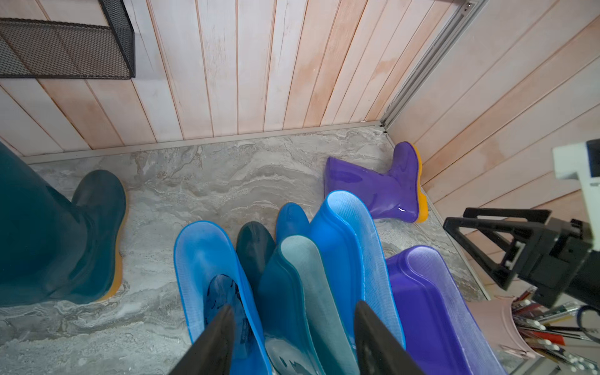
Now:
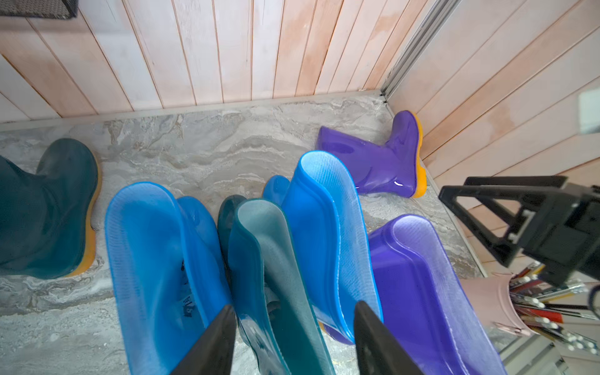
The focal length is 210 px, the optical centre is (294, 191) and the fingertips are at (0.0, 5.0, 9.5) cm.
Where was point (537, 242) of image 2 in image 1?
[529, 269]
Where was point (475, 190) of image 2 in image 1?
[474, 222]
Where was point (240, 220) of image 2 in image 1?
[282, 253]
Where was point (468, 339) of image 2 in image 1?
[478, 358]
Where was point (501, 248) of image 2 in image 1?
[499, 274]
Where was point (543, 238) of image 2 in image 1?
[533, 266]
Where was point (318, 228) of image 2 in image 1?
[341, 258]
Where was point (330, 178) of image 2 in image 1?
[351, 213]
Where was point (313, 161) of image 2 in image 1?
[336, 198]
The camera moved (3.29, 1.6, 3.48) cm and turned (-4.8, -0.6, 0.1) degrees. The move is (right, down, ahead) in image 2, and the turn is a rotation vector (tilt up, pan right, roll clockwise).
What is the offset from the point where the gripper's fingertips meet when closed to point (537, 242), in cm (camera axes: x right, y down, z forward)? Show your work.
Match in image 1: (529, 269)
Lens distortion: small, but non-square pixels can throw off triangulation
Depth by eye ≈ 16.3 cm
Right of the camera ≈ 18.9 cm
Down from the camera ≈ 3.7 cm
From the fingertips = (right, down, depth) - fingertips = (18.9, 3.7, 16.3) - (0.0, 5.0, 9.5) = (18.9, -1.3, 6.8) cm
Between the fingers? no
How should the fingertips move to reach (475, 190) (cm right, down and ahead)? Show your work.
Match in image 1: (474, 222)
Lens distortion: small, but non-square pixels can throw off triangulation
Depth by eye ≈ 20.7 cm
Right of the camera = (x - centre x) · depth / focal length = (475 - 294) · 20.7 / 210 = 17.8 cm
Down from the camera = (y - centre y) · depth / focal length = (190 - 191) · 20.7 / 210 = -0.1 cm
From the fingertips = (right, down, depth) - fingertips = (17.8, -0.1, 20.7) - (0.0, 5.0, 9.5) = (17.8, -5.1, 11.2) cm
Between the fingers? no
